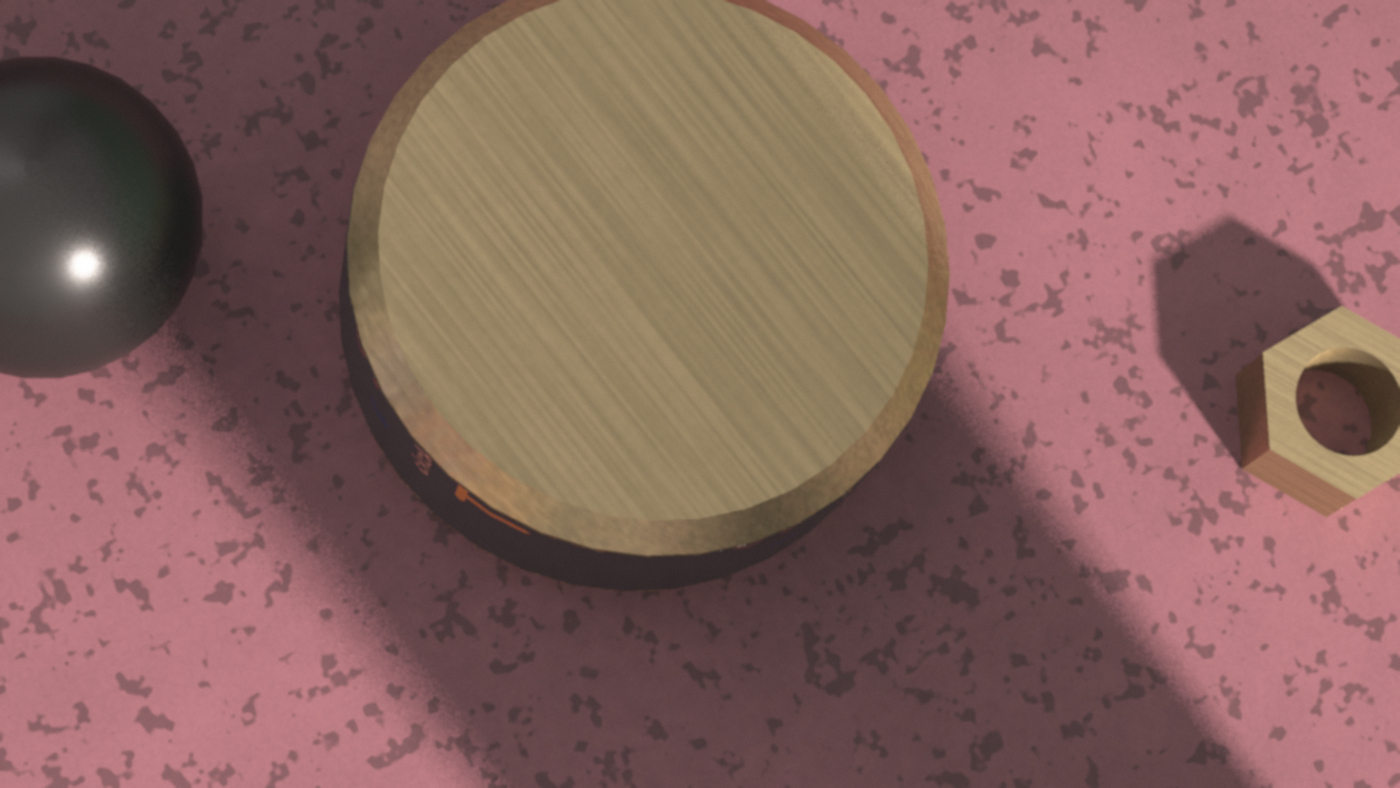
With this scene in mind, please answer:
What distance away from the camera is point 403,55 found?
485 millimetres

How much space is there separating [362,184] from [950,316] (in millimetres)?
96

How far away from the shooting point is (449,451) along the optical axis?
1.434ft

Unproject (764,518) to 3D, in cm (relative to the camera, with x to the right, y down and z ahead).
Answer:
(0.9, 1.7, 44.1)

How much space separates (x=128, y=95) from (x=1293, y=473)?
0.179 m

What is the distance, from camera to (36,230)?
1.395ft

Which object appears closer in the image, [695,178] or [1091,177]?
[695,178]

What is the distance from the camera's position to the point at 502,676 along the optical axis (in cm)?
46.4

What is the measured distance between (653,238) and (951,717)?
8.5cm

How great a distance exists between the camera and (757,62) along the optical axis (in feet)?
1.494

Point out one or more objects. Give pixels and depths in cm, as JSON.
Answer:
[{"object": "nut", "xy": [1282, 429], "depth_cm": 47.7}]

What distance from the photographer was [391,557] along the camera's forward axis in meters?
0.466

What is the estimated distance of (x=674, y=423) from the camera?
1.446ft

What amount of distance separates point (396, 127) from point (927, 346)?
3.15 inches

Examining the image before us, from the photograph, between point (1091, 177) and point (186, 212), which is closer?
point (186, 212)

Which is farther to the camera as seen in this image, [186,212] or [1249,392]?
[1249,392]

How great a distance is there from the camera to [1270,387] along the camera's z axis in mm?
478

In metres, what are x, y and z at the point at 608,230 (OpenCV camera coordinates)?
(-0.013, -0.023, 0.446)
